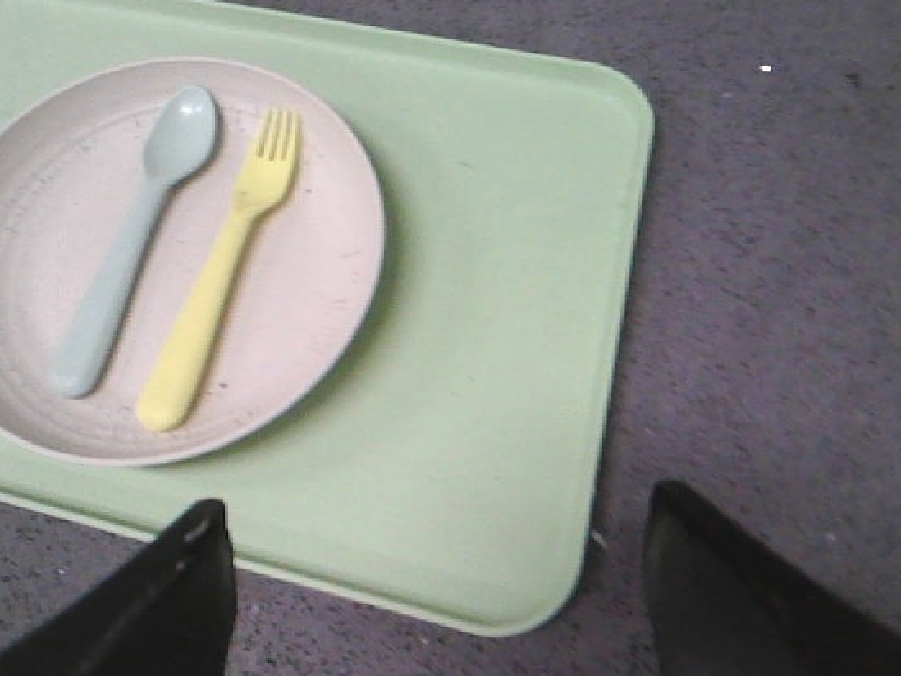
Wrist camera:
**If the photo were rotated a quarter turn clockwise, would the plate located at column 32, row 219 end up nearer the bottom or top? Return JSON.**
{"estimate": "top"}

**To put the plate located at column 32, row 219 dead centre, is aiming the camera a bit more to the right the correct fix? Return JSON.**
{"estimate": "no"}

